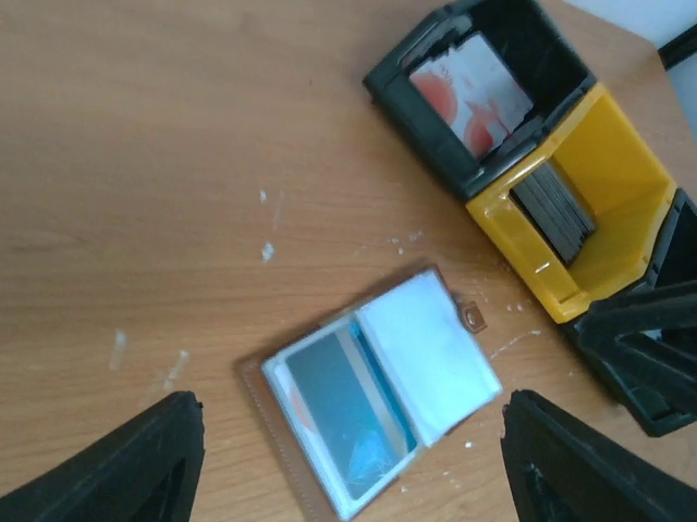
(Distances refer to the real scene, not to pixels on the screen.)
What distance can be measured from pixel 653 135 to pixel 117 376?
69.1cm

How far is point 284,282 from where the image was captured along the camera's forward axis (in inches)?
10.39

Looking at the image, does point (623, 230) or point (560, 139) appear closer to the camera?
point (560, 139)

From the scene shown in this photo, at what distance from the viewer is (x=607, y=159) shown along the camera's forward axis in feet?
1.298

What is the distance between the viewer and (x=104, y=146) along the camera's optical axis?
0.240 meters

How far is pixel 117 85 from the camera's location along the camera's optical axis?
0.835 ft

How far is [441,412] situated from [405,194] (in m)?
0.162

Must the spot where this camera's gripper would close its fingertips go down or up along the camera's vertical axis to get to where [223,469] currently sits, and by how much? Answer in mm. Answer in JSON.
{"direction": "down", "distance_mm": 71}

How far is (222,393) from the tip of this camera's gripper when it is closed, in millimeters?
152

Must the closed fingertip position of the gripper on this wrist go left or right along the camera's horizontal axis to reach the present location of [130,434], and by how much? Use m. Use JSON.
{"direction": "left", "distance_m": 0.038}

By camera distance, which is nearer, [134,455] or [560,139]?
[134,455]

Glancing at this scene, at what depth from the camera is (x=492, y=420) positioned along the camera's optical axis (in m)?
0.303

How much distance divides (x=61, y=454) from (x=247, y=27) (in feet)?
0.968

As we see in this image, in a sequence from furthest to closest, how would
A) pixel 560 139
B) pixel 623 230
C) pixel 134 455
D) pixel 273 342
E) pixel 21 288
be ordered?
1. pixel 623 230
2. pixel 560 139
3. pixel 273 342
4. pixel 21 288
5. pixel 134 455

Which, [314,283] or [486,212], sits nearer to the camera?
[314,283]

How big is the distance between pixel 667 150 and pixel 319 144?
0.540 metres

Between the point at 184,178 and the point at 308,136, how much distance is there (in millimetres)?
97

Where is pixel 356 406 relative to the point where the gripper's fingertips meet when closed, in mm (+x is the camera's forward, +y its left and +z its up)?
(150, -5, -48)

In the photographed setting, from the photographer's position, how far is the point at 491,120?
37.1 cm

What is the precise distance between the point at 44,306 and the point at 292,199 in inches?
5.94

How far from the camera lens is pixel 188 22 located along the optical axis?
0.961 ft

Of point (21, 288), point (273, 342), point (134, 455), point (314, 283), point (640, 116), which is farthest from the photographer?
point (640, 116)

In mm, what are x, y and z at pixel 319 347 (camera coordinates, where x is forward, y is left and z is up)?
(246, 15, -49)

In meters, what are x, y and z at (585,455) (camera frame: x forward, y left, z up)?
(0.065, -0.037, -0.030)

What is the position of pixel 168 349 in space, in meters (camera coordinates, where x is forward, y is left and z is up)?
(0.222, 0.092, -0.046)

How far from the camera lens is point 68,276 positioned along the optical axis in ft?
0.693

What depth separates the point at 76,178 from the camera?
0.228 metres
